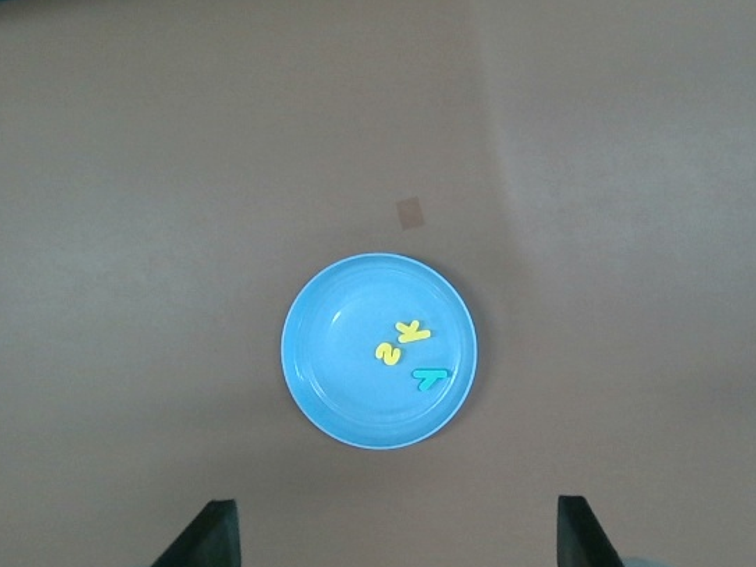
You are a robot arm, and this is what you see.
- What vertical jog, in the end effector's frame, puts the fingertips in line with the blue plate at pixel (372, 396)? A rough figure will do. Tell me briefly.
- Shift 7 cm down.
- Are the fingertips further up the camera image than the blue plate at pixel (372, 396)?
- No.
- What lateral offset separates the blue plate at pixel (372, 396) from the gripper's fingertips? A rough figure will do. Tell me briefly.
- 6 cm to the left.
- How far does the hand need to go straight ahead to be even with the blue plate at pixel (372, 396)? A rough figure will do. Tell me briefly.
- About 39 cm.
